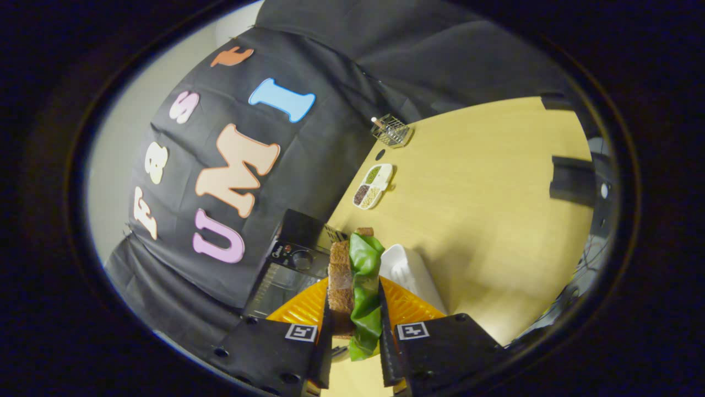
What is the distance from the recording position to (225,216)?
64.6cm

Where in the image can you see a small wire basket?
(392,131)

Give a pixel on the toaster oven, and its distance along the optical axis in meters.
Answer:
[289, 258], 0.284 meters

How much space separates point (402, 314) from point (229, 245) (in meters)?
0.898

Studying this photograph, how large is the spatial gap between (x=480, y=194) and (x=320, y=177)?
61.4 cm

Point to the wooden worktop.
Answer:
(484, 220)

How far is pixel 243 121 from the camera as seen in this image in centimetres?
56.6

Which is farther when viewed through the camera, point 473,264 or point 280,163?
point 280,163

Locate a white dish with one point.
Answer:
(408,271)

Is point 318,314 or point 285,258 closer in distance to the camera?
point 318,314

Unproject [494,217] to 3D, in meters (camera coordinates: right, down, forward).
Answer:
(0.173, 0.017, 0.178)

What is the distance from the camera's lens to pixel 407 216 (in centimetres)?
34.0

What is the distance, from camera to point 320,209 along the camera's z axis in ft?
2.490

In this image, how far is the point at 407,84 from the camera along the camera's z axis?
0.648 m

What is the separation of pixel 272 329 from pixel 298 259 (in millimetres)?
242

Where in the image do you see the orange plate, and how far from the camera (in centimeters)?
(299, 309), 8.4 centimeters

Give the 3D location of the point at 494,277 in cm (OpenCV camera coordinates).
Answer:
(14.7, 8.7, 13.6)

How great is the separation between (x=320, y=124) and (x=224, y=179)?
48.0cm

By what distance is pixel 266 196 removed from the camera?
26.83 inches

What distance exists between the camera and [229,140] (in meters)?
0.568

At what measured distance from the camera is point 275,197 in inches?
27.30

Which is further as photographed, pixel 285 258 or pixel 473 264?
pixel 285 258
